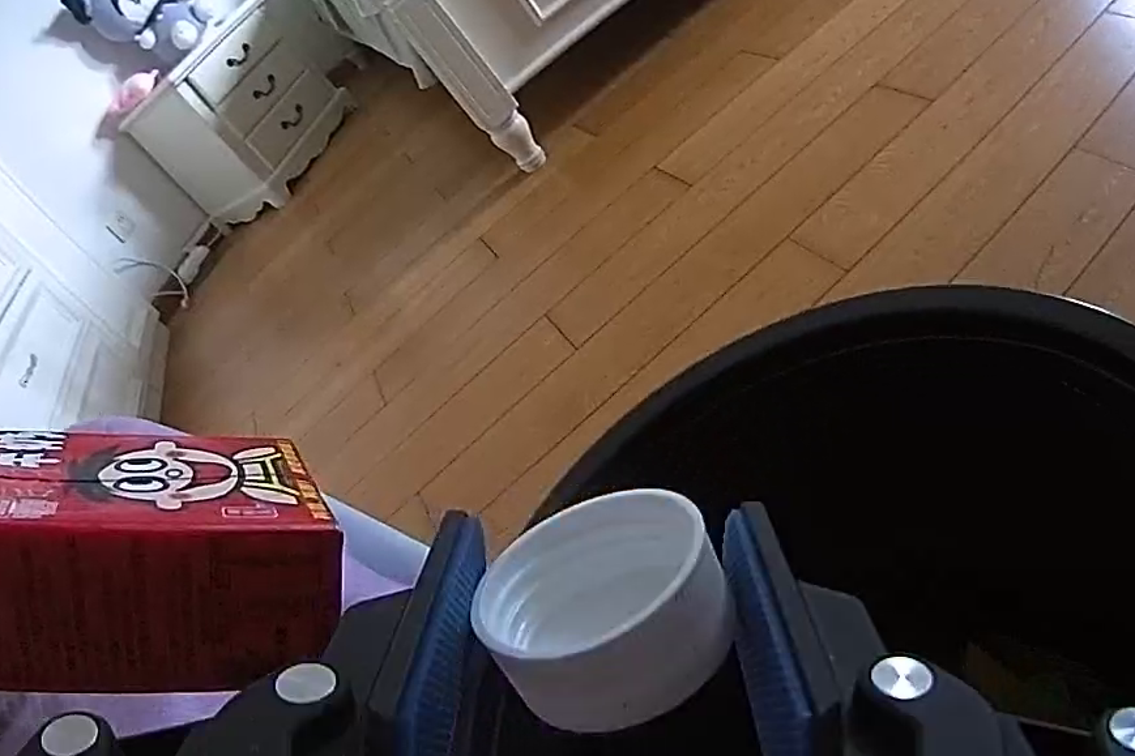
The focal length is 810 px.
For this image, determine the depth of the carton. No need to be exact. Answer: roughly 10 centimetres
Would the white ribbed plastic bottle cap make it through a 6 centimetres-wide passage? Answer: yep
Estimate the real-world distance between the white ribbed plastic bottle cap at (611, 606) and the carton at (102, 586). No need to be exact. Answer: roughly 8 centimetres
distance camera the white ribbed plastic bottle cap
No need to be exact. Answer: roughly 10 centimetres
